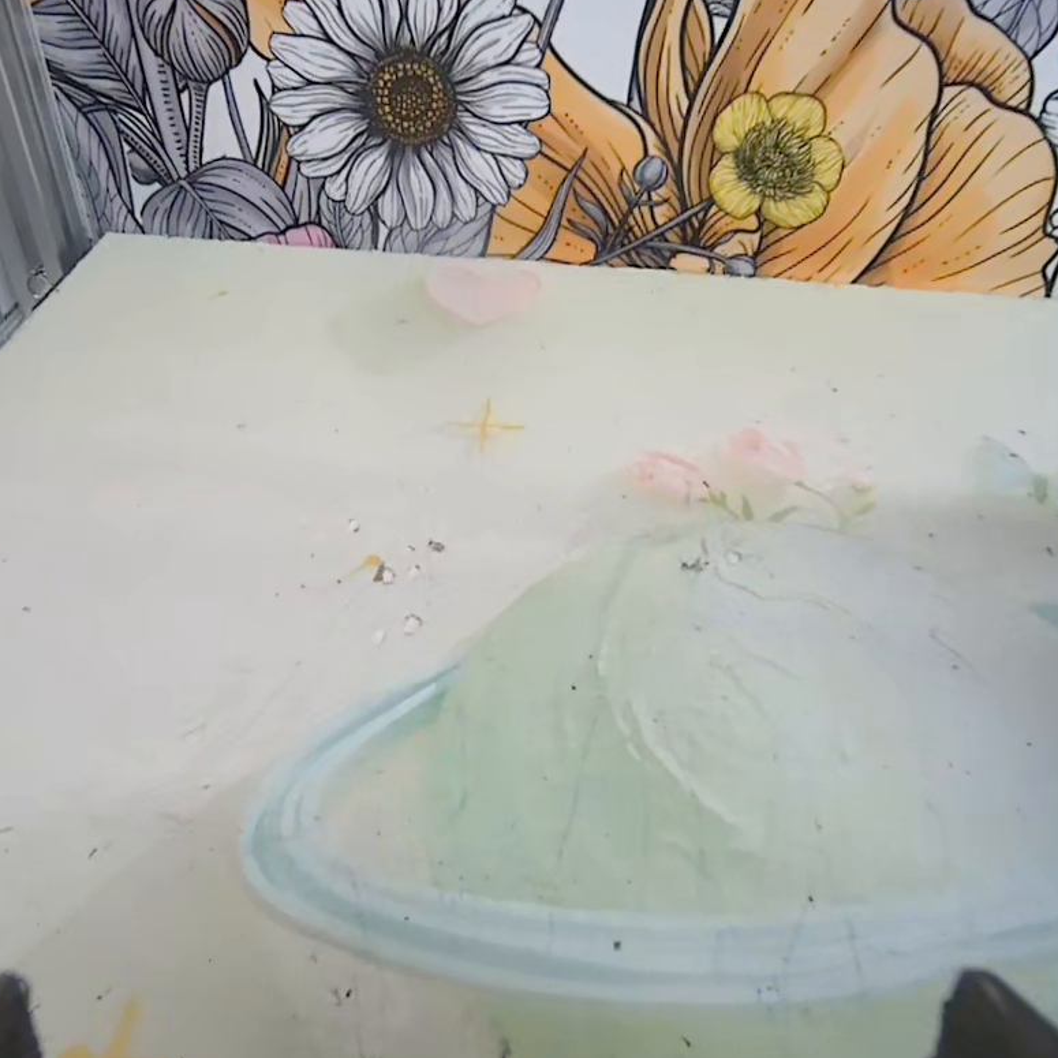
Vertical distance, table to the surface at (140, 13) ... 3.5 in
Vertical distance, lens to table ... 8.0 in
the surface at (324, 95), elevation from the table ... 2.3 in
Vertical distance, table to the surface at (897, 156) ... 1.9 in
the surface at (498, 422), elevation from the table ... 0.0 in
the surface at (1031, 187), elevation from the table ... 1.5 in
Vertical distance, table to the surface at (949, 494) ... 0.0 in
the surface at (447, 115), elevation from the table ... 2.1 in
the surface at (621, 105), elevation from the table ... 2.4 in
